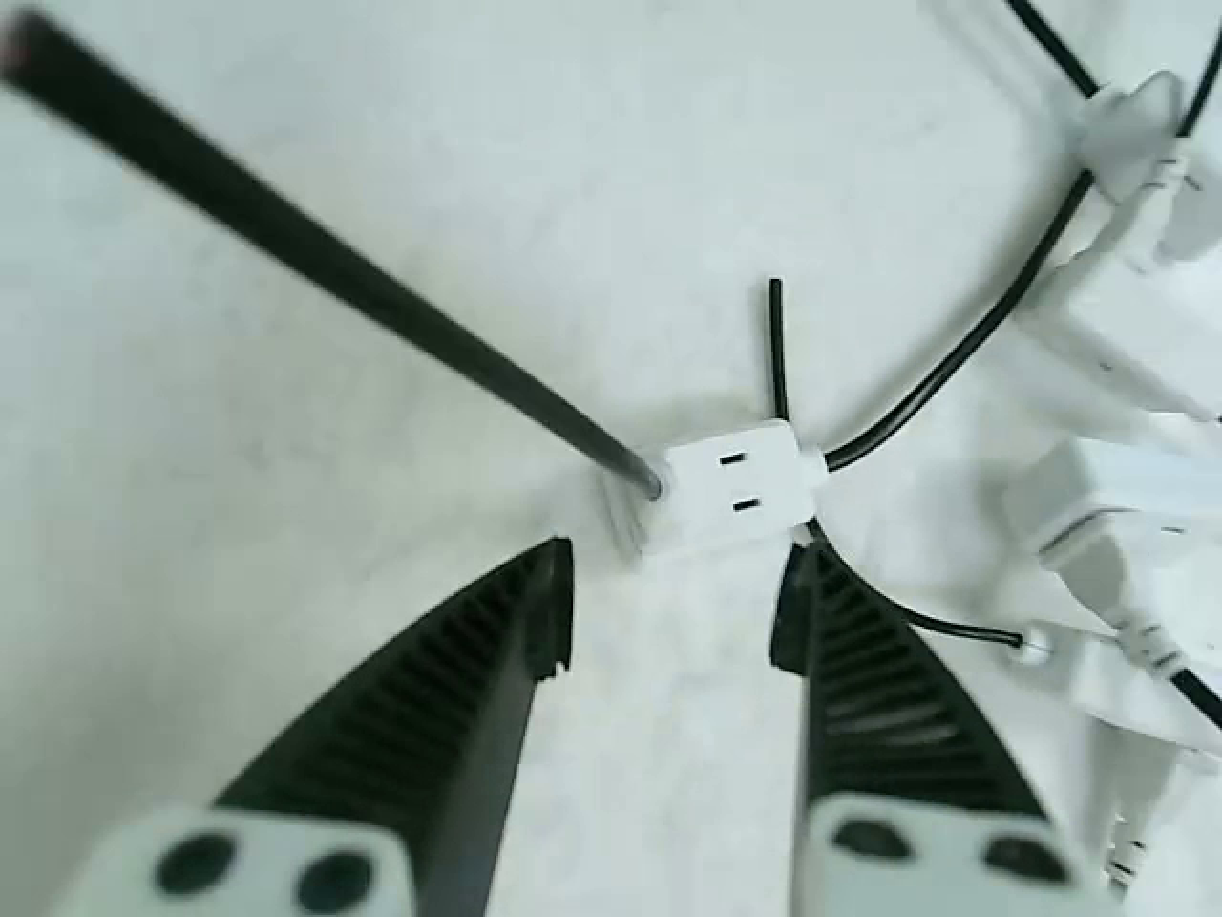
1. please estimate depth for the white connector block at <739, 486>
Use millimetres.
~210 mm
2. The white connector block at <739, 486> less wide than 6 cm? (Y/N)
Y
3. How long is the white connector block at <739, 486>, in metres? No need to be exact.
~0.06 m
